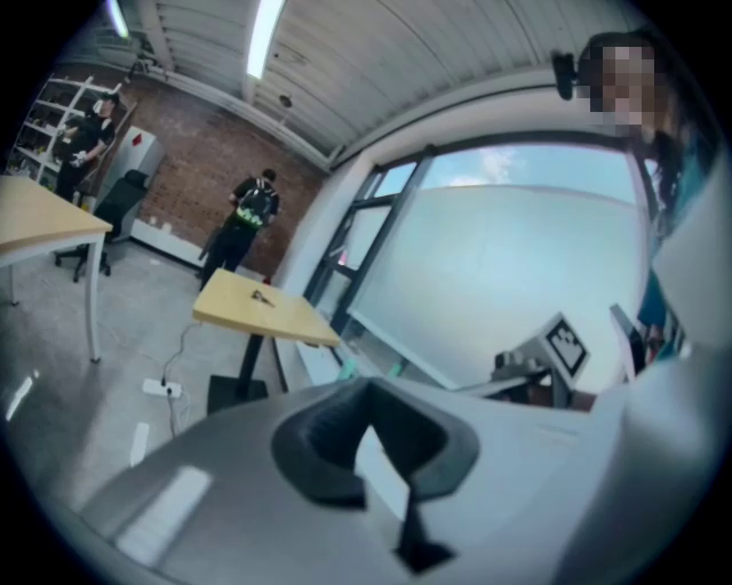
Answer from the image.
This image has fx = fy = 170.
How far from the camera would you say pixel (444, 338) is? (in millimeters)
About 1135 millimeters.

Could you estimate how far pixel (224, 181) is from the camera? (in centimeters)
Its depth is about 268.4 centimeters.

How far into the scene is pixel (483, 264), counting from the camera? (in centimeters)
About 107.5 centimeters.

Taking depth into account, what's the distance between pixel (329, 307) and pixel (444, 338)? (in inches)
About 75.0 inches.

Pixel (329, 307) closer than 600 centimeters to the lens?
yes

